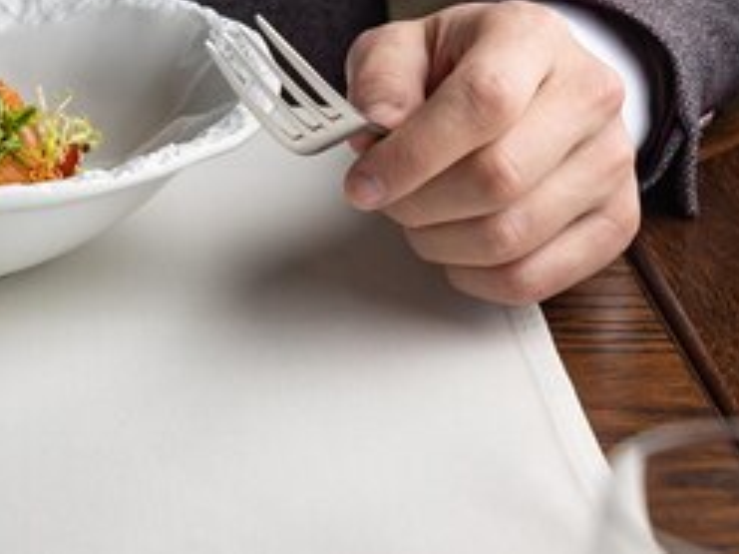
- distance from camera to the silver fork: 1.21 metres
